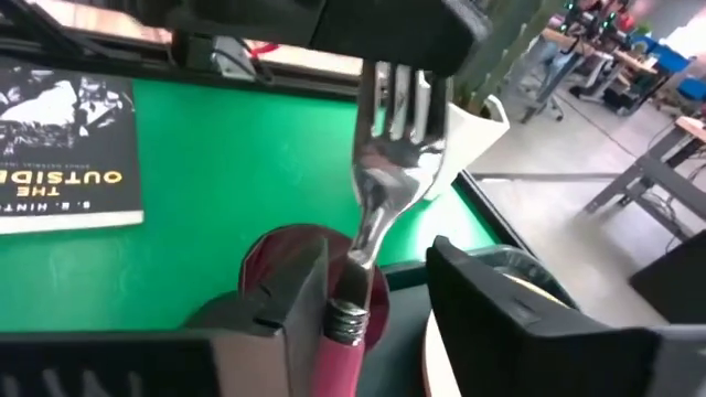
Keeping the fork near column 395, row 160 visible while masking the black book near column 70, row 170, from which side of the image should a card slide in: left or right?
left

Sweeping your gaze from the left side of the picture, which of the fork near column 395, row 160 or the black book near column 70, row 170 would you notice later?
the fork

